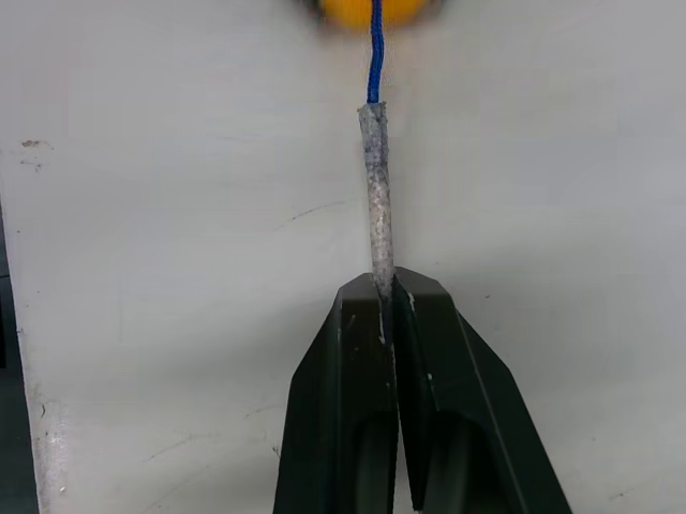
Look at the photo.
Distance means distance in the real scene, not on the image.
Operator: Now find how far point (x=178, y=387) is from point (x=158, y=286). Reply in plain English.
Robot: Roughly 2.4 centimetres.
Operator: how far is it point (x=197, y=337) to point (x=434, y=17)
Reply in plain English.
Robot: I'd say 10.3 centimetres.
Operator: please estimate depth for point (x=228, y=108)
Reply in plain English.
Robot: Roughly 10.7 centimetres.
